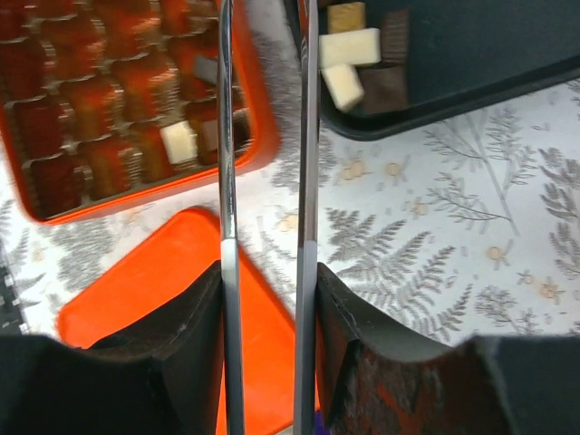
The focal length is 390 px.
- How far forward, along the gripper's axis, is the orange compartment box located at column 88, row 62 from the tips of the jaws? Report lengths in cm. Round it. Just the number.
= 20
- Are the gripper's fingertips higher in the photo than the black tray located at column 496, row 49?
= no
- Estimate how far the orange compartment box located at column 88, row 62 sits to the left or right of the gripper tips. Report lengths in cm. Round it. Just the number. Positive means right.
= -14
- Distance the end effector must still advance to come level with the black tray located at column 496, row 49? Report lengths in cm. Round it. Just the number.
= 16
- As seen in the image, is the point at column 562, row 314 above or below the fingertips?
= below
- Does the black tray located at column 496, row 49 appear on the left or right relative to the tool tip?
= right
